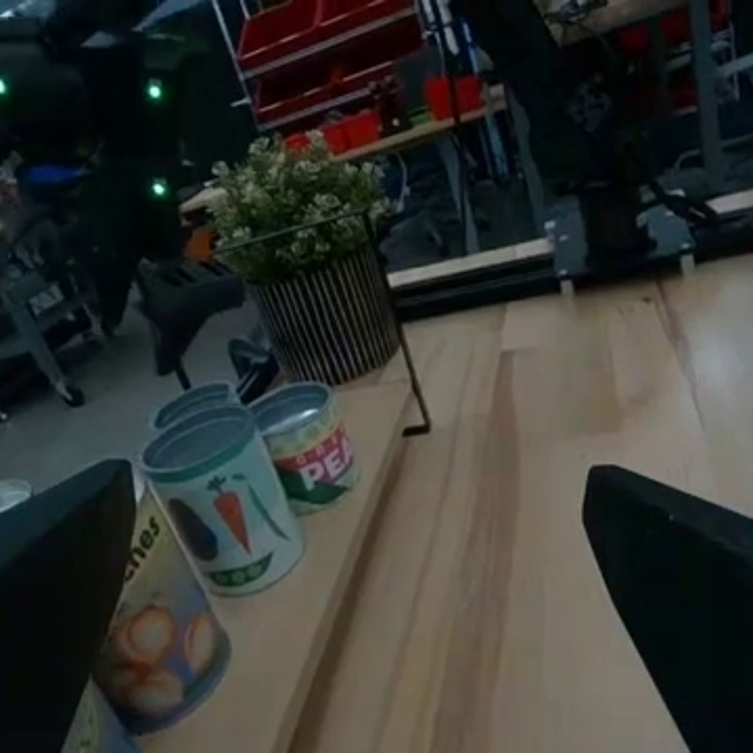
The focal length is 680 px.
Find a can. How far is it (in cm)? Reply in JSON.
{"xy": [210, 471], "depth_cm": 32.6}
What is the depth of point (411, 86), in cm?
323.2
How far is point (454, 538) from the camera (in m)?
0.41
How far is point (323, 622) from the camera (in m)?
0.33
